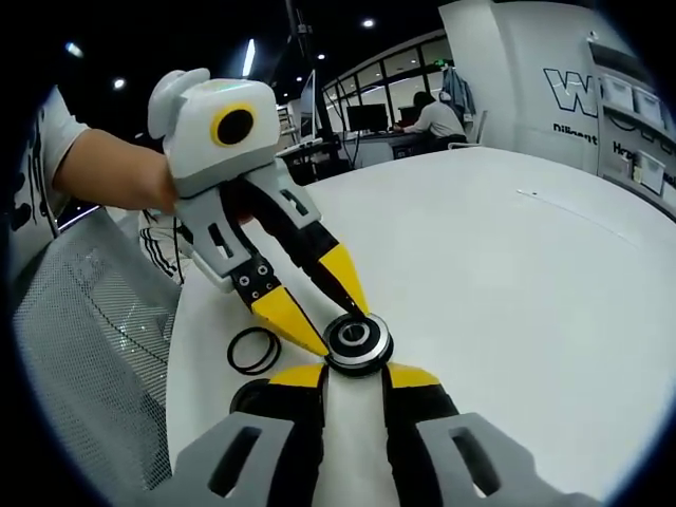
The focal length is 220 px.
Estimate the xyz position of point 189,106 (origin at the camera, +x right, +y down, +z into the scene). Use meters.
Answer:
(-0.084, -0.081, 0.074)

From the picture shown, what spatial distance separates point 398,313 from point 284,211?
0.355 feet

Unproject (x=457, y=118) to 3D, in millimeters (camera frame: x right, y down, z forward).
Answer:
(1062, -1358, 1653)

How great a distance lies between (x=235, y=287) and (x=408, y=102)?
13.308ft

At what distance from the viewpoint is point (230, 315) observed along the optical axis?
0.194m

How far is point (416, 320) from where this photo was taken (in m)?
0.150

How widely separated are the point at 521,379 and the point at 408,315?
95 millimetres

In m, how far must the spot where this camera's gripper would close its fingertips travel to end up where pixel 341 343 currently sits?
0.014

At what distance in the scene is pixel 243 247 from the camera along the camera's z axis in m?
0.117

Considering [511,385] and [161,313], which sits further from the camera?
[161,313]

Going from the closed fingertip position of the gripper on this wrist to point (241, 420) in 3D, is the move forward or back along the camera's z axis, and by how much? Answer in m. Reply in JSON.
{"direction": "back", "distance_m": 0.075}

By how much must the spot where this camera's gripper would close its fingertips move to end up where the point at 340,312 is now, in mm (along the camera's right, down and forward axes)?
(-10, -20, 47)

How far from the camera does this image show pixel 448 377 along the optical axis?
0.107 meters

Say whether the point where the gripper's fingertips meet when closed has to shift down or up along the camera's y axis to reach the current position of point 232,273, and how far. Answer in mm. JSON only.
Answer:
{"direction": "up", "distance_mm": 54}

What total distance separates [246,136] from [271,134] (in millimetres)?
19

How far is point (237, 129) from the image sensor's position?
0.332 ft

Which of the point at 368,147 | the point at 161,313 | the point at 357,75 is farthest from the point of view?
the point at 357,75

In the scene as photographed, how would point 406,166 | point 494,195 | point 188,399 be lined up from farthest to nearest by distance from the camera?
point 406,166 → point 494,195 → point 188,399

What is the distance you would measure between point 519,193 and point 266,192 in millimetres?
413

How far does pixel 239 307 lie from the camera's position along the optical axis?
201 millimetres

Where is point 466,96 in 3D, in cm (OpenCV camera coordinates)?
(118.6, -163.0, 155.5)

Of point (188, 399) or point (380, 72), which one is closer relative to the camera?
point (188, 399)

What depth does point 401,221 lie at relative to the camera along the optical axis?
28.9 centimetres

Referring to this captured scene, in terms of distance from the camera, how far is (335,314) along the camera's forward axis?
17.2cm

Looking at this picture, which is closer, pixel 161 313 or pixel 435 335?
pixel 435 335

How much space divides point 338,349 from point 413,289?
84mm

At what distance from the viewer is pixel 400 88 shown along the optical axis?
294.3 cm
